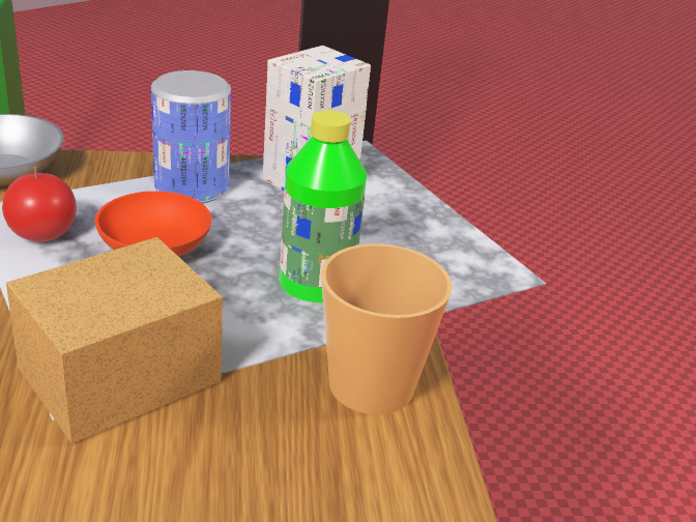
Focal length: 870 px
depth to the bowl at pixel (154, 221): 79.0 cm
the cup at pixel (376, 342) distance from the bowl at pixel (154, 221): 31.0 cm
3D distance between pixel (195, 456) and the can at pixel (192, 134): 33.7 cm
